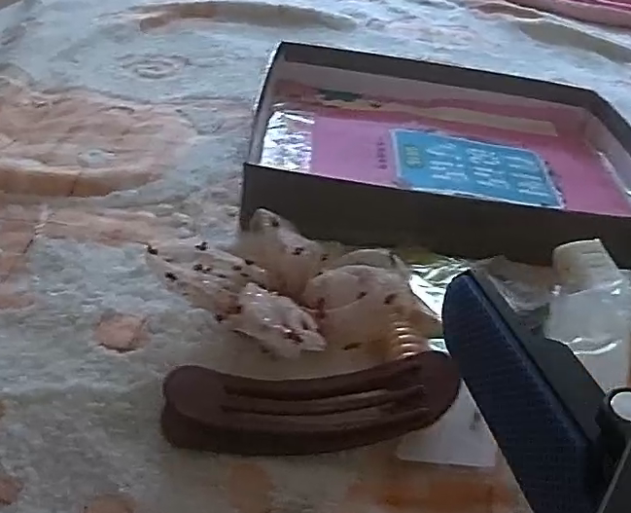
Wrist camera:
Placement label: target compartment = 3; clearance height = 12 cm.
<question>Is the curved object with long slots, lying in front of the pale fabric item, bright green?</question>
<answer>No, it is brown.</answer>
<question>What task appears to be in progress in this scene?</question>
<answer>Small items on a patterned cloth appear to be being sorted or tidied, possibly into the open box.</answer>
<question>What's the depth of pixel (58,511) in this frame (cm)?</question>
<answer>~18.2 cm</answer>
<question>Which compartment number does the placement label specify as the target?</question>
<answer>Compartment 3.</answer>
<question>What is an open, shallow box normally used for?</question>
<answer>It is normally used to hold and organise items.</answer>
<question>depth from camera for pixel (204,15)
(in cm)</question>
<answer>~64.4 cm</answer>
